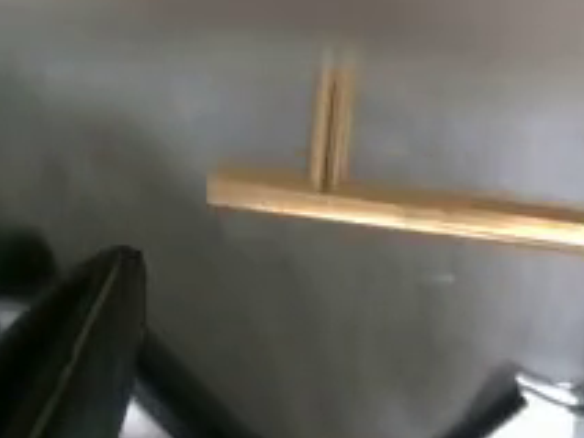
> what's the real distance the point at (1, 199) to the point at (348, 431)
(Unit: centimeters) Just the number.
32.5
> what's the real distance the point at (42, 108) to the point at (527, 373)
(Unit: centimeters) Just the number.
42.1
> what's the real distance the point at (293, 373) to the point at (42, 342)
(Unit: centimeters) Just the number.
62.9
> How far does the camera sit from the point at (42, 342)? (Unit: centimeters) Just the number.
10.5
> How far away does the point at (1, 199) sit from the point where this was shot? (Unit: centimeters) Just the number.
73.3
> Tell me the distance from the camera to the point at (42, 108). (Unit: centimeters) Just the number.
71.2
